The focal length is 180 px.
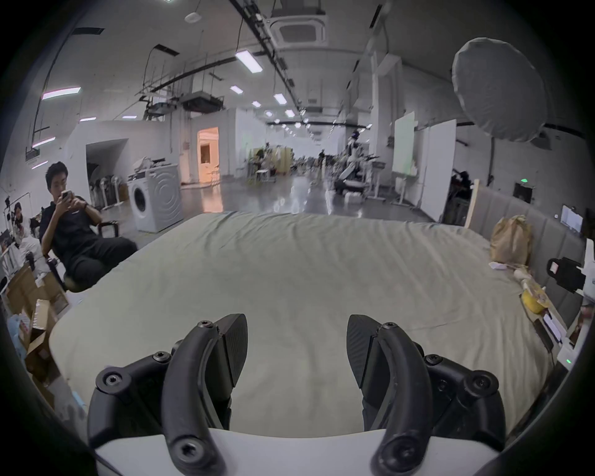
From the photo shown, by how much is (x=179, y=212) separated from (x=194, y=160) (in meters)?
5.188

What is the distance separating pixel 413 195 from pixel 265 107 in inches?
241.69

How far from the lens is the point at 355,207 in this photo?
2.789 m

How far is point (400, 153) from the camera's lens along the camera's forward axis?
3274mm

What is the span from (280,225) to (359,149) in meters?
3.652

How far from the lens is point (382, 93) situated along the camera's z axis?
13.179 ft

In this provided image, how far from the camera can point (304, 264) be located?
0.534 meters

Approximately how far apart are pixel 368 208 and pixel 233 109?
5.989 m

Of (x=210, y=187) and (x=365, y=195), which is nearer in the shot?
(x=365, y=195)

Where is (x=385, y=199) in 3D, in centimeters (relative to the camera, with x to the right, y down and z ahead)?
(186.3, -83.4, 337.9)

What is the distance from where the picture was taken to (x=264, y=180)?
486.6 cm

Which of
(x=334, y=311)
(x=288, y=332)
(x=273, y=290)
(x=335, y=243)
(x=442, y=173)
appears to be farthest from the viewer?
(x=442, y=173)

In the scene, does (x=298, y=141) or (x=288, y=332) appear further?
(x=298, y=141)

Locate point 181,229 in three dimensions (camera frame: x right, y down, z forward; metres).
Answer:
(-0.587, -0.046, 0.767)

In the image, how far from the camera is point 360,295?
41.7 cm

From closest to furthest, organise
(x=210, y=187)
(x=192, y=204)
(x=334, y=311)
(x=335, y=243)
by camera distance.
1. (x=334, y=311)
2. (x=335, y=243)
3. (x=192, y=204)
4. (x=210, y=187)

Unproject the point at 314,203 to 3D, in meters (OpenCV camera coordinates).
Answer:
(0.284, -0.587, 2.901)

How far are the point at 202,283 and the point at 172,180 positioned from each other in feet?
7.589

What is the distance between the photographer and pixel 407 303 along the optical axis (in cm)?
37.7

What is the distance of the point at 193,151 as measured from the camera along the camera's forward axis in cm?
575.8

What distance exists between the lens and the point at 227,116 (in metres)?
5.201

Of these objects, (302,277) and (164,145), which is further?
(164,145)

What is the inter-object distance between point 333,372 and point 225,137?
7221 mm
